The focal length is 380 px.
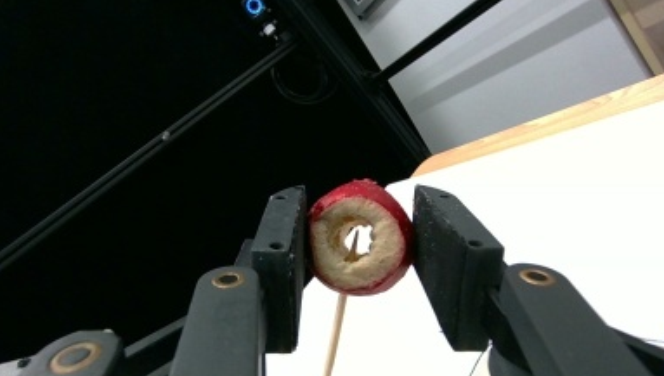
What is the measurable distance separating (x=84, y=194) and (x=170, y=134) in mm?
312

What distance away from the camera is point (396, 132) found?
4.809 feet

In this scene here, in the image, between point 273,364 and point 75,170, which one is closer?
point 273,364

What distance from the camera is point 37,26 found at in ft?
3.57

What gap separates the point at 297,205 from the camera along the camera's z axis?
3.78 inches

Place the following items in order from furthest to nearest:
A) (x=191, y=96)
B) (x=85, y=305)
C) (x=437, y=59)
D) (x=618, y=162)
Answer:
(x=437, y=59) > (x=191, y=96) > (x=85, y=305) > (x=618, y=162)

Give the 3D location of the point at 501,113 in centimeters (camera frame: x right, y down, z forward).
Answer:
(68.6, -30.1, 152.9)

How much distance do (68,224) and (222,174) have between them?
1.573 ft

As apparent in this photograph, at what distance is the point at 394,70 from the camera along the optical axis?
4.446 ft

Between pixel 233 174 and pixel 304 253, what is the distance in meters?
1.29

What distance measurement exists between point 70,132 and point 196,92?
402 millimetres

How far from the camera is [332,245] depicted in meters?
0.10

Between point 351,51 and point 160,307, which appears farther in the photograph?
point 351,51

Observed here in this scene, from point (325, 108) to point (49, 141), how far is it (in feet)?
3.07

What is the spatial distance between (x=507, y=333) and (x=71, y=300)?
4.324 feet

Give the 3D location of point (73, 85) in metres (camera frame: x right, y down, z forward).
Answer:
(-0.779, -0.308, 1.122)

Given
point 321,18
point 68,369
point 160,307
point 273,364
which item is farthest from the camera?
point 321,18

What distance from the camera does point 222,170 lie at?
4.330 feet

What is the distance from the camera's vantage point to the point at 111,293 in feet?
3.69

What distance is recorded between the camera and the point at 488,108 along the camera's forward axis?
155.3 centimetres

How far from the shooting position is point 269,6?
4.704 feet

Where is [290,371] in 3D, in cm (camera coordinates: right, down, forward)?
(-4.2, 18.3, 37.0)
